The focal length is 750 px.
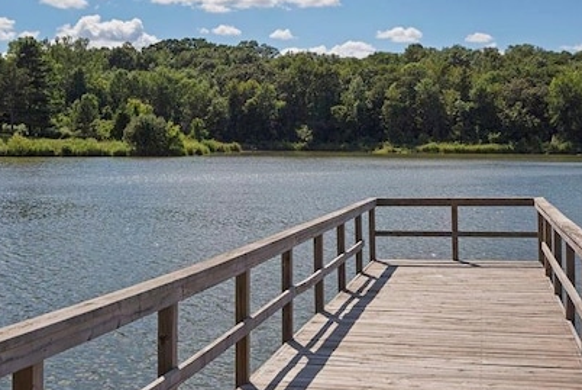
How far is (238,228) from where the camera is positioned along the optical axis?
22.6 metres

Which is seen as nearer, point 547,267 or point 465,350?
point 465,350

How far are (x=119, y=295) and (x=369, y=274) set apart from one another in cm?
680

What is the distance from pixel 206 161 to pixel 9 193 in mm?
36149

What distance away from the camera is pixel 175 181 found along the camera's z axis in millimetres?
43321

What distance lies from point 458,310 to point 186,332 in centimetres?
456

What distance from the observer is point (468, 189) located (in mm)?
36382

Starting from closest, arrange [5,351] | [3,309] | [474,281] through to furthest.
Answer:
[5,351] → [474,281] → [3,309]

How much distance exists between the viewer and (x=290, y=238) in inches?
228

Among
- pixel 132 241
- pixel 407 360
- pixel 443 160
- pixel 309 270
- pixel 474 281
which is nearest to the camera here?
pixel 407 360

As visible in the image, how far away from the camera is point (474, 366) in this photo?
562 centimetres

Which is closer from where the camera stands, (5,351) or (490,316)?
(5,351)

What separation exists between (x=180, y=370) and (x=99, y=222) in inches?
829

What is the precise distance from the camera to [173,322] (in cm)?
385

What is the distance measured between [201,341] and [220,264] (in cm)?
611

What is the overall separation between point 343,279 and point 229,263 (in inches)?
169

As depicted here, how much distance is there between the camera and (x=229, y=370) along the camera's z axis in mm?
9026

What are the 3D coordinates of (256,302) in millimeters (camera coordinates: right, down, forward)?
(-565, 1782, 12567)

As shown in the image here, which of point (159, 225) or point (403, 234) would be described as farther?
point (159, 225)

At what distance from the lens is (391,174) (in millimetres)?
48706

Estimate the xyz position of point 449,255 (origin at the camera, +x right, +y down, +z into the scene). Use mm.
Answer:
(3617, 1383, 17043)

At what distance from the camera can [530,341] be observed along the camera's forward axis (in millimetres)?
6388

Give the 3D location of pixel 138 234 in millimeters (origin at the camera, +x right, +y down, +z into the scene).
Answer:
(-4342, 1104, 21425)
